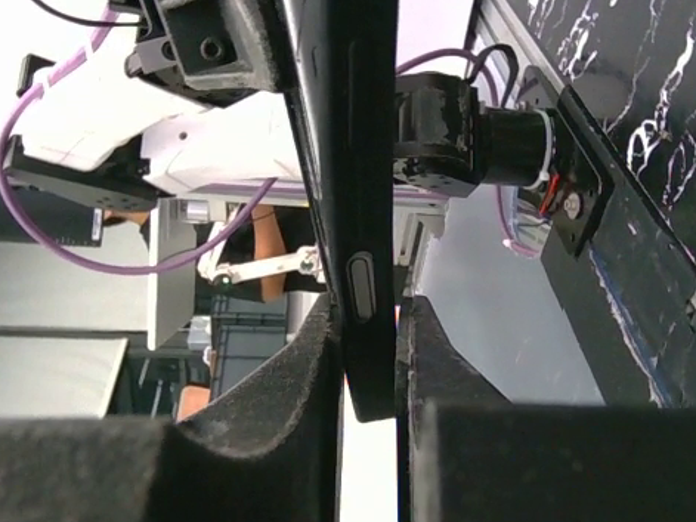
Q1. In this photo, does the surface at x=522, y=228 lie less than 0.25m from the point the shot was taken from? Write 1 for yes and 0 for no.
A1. 0

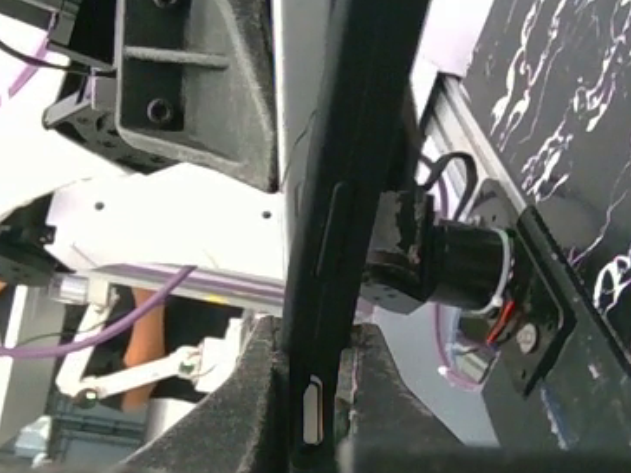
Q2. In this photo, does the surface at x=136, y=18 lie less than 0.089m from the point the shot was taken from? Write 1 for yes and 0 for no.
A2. 0

